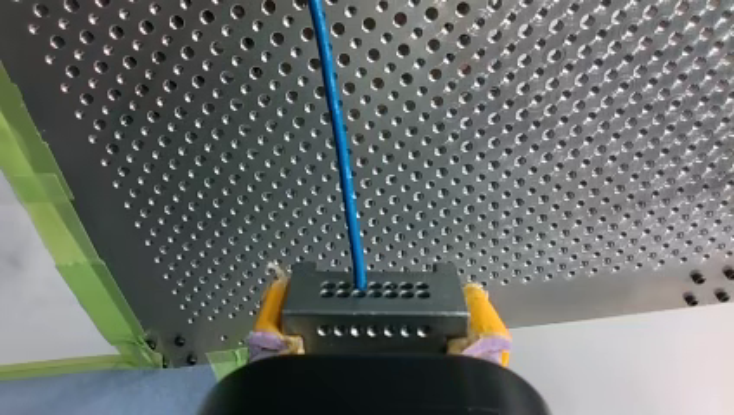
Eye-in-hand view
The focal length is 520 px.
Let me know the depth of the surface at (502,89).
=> That's 0.366 m.
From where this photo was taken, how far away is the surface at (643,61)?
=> It's roughly 0.357 m from the lens.
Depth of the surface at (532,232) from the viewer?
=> Close to 0.448 m.
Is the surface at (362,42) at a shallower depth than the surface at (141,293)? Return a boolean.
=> true
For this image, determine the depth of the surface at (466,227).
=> That's 0.447 m.
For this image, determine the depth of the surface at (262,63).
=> Around 0.348 m.
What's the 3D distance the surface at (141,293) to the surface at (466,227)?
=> Roughly 0.300 m.
